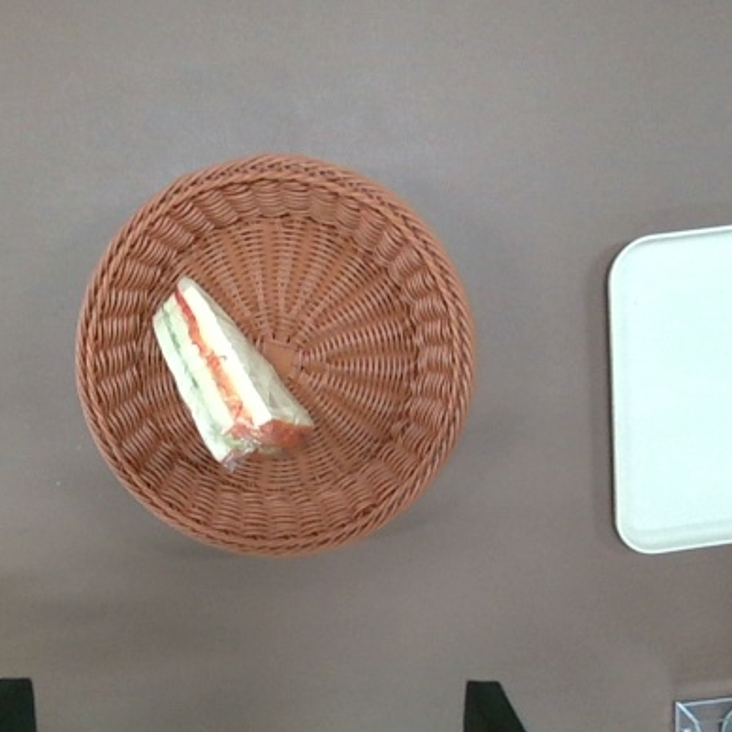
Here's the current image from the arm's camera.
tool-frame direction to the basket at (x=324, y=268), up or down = Up.
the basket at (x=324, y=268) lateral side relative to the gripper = Right.
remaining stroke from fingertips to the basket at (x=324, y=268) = 0.420 metres.
